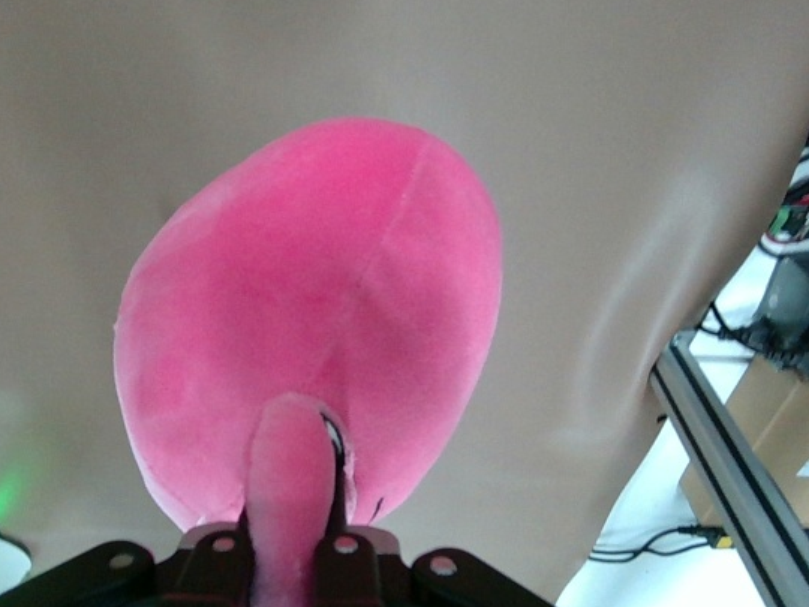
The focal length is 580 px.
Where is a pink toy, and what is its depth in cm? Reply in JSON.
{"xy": [325, 282], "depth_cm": 18.4}
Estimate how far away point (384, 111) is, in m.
0.49
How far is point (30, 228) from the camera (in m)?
0.57
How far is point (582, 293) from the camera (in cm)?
60.7
